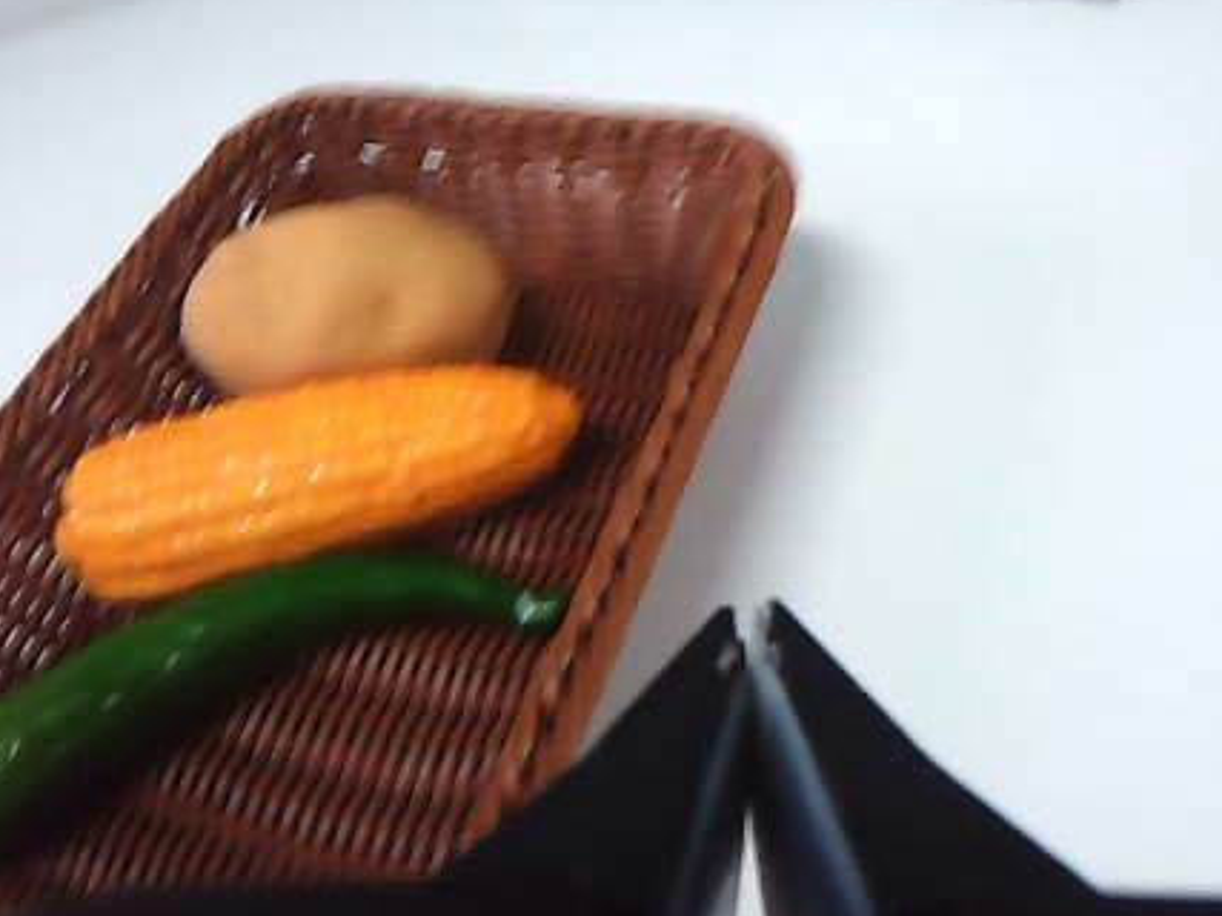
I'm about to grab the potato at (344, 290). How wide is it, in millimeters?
Roughly 50 millimeters.
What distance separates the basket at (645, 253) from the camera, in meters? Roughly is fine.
Roughly 0.42 meters.
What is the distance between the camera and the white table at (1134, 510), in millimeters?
Roughly 371 millimeters.
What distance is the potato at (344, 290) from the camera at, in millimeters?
Roughly 359 millimeters.
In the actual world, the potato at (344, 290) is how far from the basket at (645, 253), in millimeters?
Roughly 102 millimeters.
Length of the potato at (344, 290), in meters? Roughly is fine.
Roughly 0.09 meters.
